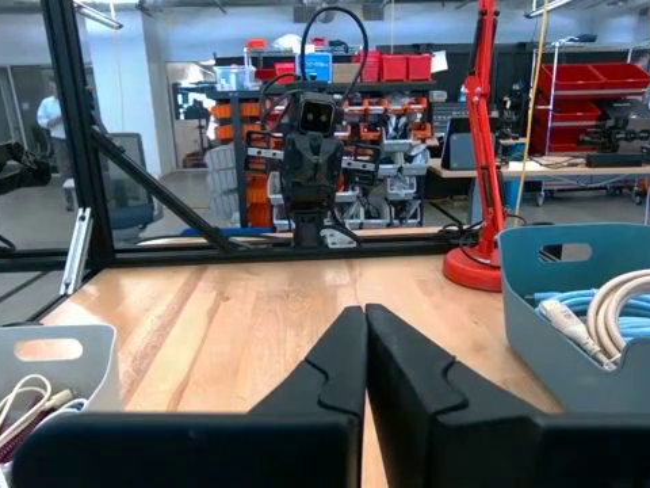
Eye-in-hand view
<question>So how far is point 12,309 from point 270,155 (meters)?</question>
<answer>0.460 meters</answer>
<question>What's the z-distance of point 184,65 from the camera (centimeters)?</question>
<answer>500.1 centimeters</answer>
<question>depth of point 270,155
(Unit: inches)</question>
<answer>22.5 inches</answer>
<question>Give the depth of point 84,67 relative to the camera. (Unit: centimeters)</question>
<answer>67.7 centimeters</answer>
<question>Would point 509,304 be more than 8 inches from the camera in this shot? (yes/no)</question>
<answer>yes</answer>
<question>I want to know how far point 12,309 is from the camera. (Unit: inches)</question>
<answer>25.5 inches</answer>
